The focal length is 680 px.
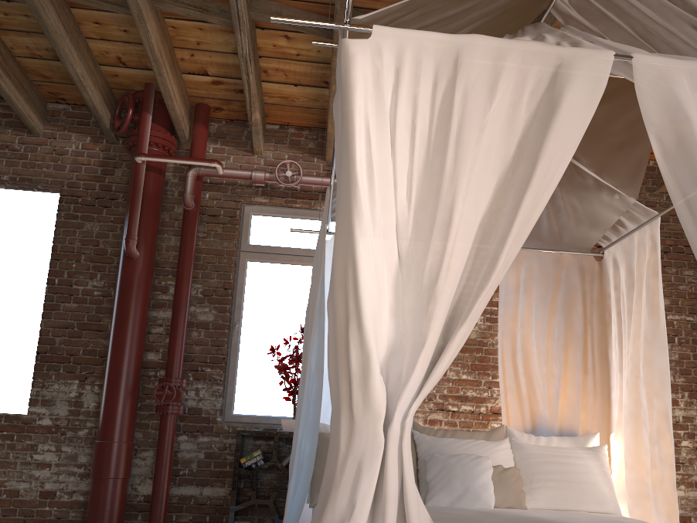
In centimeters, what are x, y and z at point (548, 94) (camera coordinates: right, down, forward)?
(63, -52, 215)

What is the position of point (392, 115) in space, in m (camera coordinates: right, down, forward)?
(0.13, -0.44, 2.12)

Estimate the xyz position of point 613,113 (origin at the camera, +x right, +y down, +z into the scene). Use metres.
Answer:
(1.36, -0.76, 3.48)

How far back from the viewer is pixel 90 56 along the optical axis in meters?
5.00

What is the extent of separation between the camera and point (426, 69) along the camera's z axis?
2143mm

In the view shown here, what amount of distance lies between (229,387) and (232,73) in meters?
2.37

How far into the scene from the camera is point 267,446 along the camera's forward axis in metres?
5.21

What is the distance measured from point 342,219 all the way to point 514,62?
29.1 inches

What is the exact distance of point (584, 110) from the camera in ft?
7.07

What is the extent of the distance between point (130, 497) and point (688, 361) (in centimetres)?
460

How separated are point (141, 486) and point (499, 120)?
4.16 meters

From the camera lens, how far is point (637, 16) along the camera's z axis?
2.64m

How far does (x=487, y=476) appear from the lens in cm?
356

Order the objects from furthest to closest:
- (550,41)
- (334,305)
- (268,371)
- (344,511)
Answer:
(268,371), (550,41), (334,305), (344,511)

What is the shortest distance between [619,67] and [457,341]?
167cm

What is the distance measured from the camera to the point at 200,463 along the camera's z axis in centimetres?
515

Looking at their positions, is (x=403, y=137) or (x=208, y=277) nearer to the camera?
(x=403, y=137)

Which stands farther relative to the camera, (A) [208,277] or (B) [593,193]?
(A) [208,277]

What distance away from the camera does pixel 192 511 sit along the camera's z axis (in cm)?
506

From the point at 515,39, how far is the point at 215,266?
373 cm

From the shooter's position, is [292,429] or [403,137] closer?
[403,137]

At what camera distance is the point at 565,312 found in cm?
431

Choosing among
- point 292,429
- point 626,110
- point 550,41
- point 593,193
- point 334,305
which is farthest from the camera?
point 292,429
